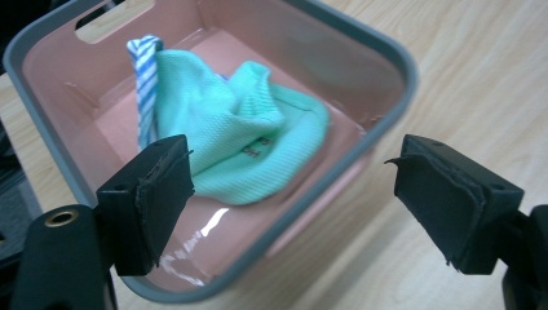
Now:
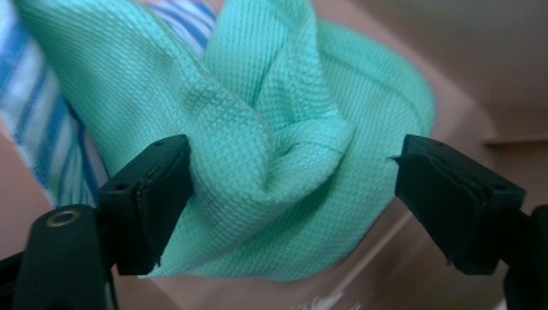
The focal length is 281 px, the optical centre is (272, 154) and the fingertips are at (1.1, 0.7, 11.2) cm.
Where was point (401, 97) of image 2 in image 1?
[312, 111]
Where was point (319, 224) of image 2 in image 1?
[266, 163]
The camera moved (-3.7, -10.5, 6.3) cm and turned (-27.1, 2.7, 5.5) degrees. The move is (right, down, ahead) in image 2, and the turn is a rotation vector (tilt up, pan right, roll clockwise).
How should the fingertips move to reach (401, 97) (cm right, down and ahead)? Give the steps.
Match in image 1: (312, 111)
Lens distortion: small
With the camera's turn undone = (312, 111) rotated by (27.1, -2.7, -5.5) degrees = (293, -52)
Parallax in y = -52 − 97 = -149 px
Pixels from centre = -52 − 154 = -206 px
Depth = (focal length × move down − pixels from centre × move ahead) / parallax = (281 × (-10.5) − (-206) × 6.3) / (-149) = (-2950.5 − (-1297.8)) / (-149) = -1652.7 / (-149) = 11.1 cm
Right of the camera = (x − centre x) × depth / focal length = (401 − 272) × 11.1 / 281 = 5.1 cm
Down from the camera = (y − centre y) × depth / focal length = (97 − 154) × 11.1 / 281 = -2.3 cm
From the fingertips = (right, down, depth) − fingertips = (5.1, -2.3, 11.1) − (1.1, 0.7, 11.2) = (4.0, -3.0, -0.1) cm
If I closed now, would that point be between the fingertips? no
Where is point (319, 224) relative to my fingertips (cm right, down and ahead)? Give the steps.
Match in image 1: (266, 163)
Lens distortion: small
With the camera's turn undone = (266, 163) rotated by (27.1, -2.7, -5.5) degrees = (245, 23)
Parallax in y = 23 − 224 = -201 px
Pixels from centre = 23 − 154 = -131 px
Depth = (focal length × move down − pixels from centre × move ahead) / parallax = (281 × (-10.5) − (-131) × 6.3) / (-201) = (-2950.5 − (-825.3)) / (-201) = -2125.2 / (-201) = 10.6 cm
Right of the camera = (x − centre x) × depth / focal length = (319 − 272) × 10.6 / 281 = 1.8 cm
Down from the camera = (y − centre y) × depth / focal length = (224 − 154) × 10.6 / 281 = 2.6 cm
From the fingertips = (right, down, depth) − fingertips = (1.8, 2.6, 10.6) − (1.1, 0.7, 11.2) = (0.7, 1.9, -0.6) cm
If I closed now, would that point be between the fingertips? maybe
